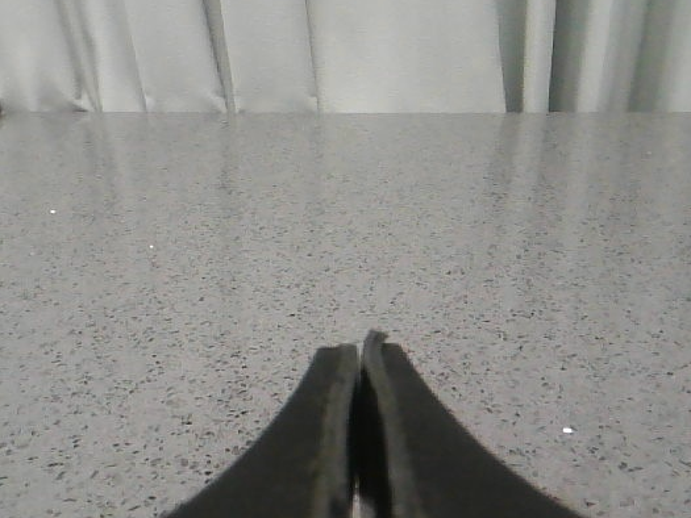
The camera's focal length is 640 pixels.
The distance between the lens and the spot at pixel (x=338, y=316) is 30.3cm.
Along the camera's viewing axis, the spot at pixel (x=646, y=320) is 29.5cm out.
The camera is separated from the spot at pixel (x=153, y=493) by 20.8cm.
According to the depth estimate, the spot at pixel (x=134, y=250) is 37.4cm from the camera.
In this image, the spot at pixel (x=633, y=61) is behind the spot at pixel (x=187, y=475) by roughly 45.9cm.
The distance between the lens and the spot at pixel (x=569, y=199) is 43.4cm.
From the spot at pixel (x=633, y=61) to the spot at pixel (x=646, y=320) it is 47.7cm.
